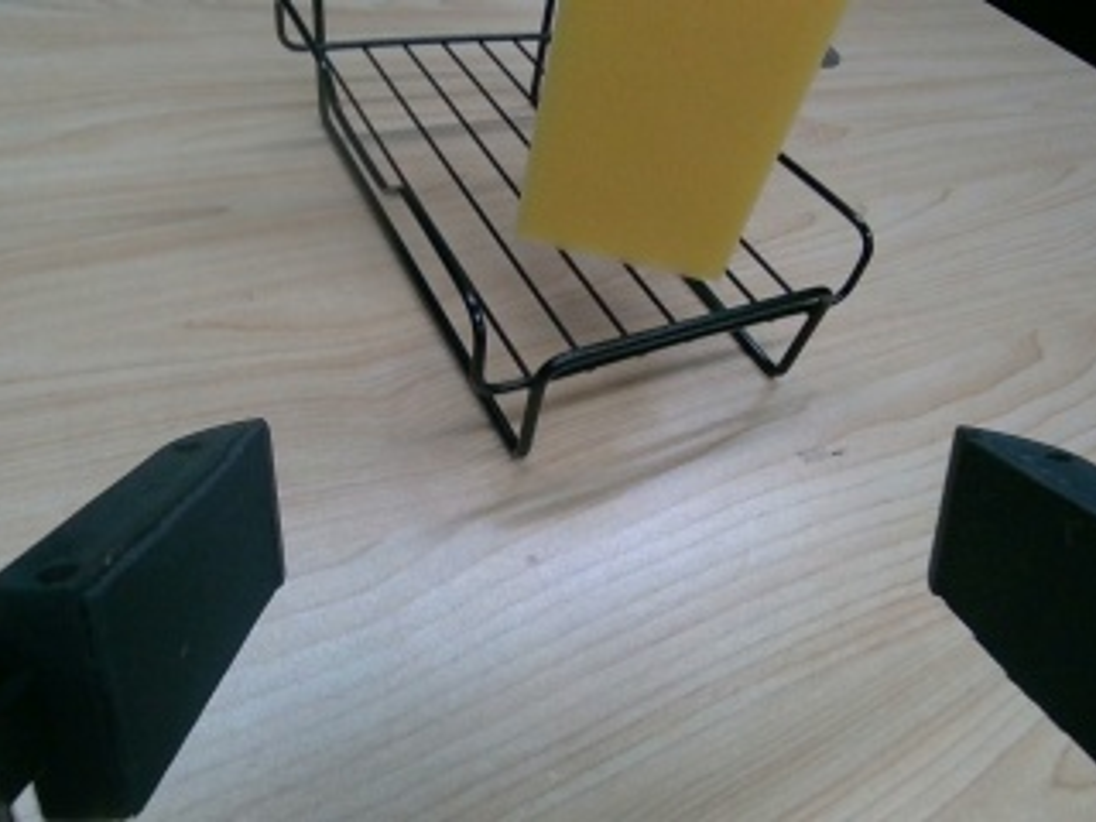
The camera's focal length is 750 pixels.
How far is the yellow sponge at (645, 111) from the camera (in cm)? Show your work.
Real size ≈ 6.7 cm
Edges: (545, 89), (782, 141)
Size in the image = √((782 - 545)² + (141 - 89)²) = 243 px
Depth = focal length · real size / size in the image = 750 · 6.7 / 243 = 20.7 cm
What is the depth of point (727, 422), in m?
0.25
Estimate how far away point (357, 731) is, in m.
0.17
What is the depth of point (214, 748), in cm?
16.3
